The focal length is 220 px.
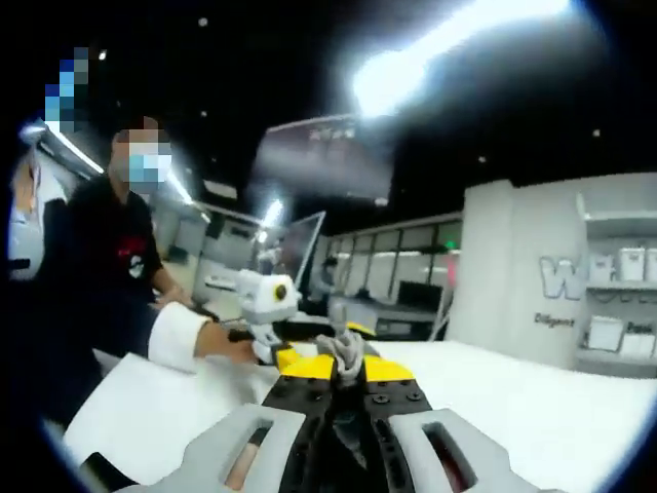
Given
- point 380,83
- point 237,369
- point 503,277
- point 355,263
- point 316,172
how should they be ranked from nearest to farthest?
point 237,369, point 316,172, point 380,83, point 503,277, point 355,263

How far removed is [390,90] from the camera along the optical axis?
1273 millimetres

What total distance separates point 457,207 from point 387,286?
6.926 feet

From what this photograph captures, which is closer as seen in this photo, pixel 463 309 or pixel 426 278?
pixel 463 309

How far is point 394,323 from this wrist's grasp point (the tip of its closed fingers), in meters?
2.324

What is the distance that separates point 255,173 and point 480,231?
2.673 m

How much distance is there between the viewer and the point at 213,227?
3.366 metres

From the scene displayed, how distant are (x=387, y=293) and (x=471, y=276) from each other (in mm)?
2178

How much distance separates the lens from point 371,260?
5050 millimetres

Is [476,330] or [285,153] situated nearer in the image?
[285,153]

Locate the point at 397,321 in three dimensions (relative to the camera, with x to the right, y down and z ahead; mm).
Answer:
(628, 745, 2297)

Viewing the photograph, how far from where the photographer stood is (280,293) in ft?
1.045

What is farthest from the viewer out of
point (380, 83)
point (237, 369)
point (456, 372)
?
point (380, 83)

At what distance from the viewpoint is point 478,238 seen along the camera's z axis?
2394 mm

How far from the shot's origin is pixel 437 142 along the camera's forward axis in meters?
2.099

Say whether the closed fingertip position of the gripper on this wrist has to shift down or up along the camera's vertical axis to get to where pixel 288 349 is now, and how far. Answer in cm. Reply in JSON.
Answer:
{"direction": "down", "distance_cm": 7.1}

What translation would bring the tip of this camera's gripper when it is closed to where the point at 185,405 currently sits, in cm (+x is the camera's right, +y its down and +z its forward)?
(-20.4, 13.0, 3.9)

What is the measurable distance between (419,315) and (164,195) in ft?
19.950

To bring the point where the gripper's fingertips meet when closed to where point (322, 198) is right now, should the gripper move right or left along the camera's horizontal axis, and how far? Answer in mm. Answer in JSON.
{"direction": "left", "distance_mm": 70}

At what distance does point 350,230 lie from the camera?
5933 millimetres

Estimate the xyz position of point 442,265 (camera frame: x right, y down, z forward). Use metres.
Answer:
(1.735, 0.175, 3.444)

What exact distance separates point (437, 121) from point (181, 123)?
128.17 inches

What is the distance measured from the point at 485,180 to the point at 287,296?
10.318 ft

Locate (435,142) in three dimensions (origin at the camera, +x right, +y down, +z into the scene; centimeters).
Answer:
(109.5, -131.4, 211.6)

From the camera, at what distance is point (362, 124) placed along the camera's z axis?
64.1cm

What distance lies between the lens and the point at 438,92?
56.41 inches
